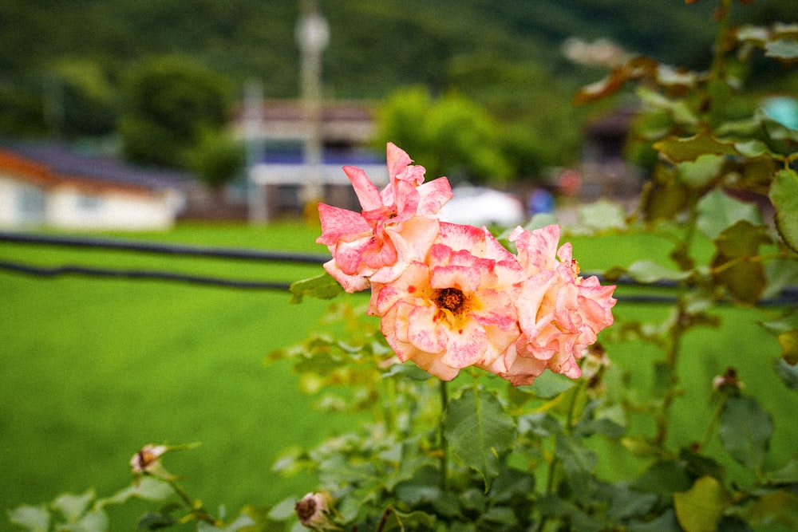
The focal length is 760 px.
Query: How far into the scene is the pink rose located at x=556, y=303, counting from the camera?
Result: 0.423 m
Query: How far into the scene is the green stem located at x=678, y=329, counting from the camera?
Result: 0.466 m
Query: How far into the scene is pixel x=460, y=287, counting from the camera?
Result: 0.423 m
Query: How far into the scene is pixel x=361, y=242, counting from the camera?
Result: 0.424 m
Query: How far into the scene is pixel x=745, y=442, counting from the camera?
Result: 0.446 m
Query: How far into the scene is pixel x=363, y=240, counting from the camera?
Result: 0.424 m
